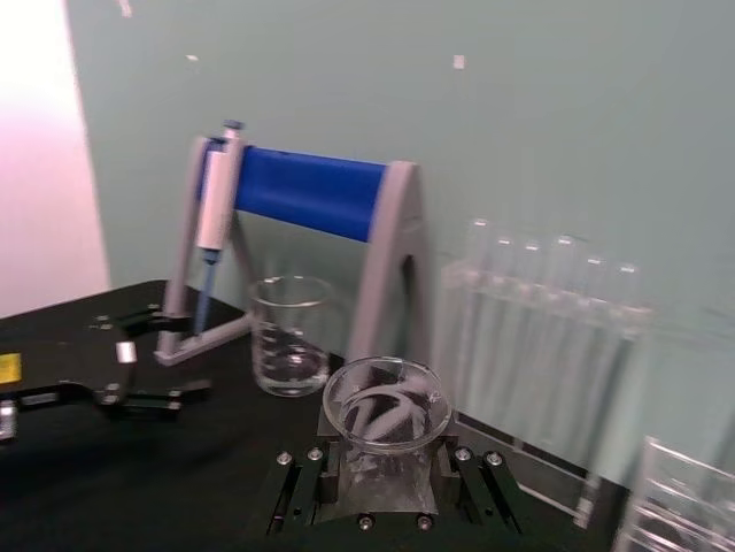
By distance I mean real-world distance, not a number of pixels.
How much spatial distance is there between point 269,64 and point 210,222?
0.219 m

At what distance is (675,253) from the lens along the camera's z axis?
0.346 m

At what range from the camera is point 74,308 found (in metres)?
0.672

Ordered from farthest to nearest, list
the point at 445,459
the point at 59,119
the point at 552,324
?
1. the point at 59,119
2. the point at 552,324
3. the point at 445,459

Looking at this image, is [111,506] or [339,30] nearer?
[111,506]

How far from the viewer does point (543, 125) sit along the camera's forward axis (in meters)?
0.381

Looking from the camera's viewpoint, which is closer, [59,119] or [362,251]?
[362,251]

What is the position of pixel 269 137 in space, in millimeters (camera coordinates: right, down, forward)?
(-123, -179, 583)

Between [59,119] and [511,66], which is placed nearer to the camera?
[511,66]

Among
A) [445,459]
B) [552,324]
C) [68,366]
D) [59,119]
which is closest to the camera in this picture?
[445,459]

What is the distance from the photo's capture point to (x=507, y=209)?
422 mm

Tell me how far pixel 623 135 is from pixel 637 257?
0.319 ft

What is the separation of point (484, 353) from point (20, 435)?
1.507ft

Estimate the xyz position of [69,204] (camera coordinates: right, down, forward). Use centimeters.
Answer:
(-56.4, -13.8, 85.5)

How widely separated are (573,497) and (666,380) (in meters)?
0.130

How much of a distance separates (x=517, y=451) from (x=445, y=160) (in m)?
0.292

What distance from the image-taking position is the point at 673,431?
379mm

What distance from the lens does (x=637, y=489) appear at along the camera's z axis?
381 mm

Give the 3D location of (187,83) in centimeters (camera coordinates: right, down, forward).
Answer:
(-25.6, -27.9, 65.0)

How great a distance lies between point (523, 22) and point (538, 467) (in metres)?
0.395

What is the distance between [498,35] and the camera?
38.3 cm

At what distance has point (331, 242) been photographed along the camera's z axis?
1.892 ft

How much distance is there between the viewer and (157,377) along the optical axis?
1.741ft
